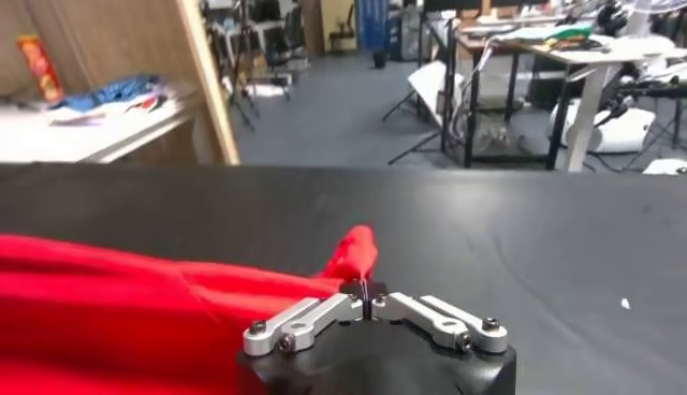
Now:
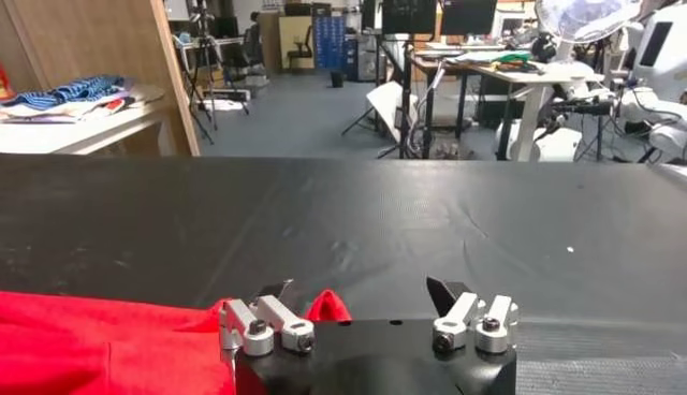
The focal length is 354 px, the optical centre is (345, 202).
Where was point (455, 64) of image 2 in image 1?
[504, 43]
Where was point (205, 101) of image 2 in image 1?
[247, 88]
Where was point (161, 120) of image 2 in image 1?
[195, 116]
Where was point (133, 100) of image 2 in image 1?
[166, 98]
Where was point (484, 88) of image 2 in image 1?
[539, 65]
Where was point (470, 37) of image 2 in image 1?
[525, 7]
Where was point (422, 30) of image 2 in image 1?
[468, 6]
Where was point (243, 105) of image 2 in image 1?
[284, 90]
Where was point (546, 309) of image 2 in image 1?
[586, 392]
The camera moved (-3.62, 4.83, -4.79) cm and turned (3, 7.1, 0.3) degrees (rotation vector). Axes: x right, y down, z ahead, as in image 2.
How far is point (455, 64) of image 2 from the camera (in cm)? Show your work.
Same point in image 1: (504, 43)
Lens distortion: small
Corrected for the turn = (504, 43) rotated by (-3, -7.1, -0.3) degrees = (450, 71)
Disparity in y = 71 - 64 = 7 px, too small to triangulate
Depth: about 184.3 cm
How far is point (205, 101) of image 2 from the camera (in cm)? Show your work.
Same point in image 1: (247, 88)
Lens distortion: small
Corrected for the turn = (247, 88) rotated by (-3, -7.1, -0.3) degrees = (199, 104)
Disparity in x = 199 - 205 = -6 px, too small to triangulate
Depth: about 445.1 cm
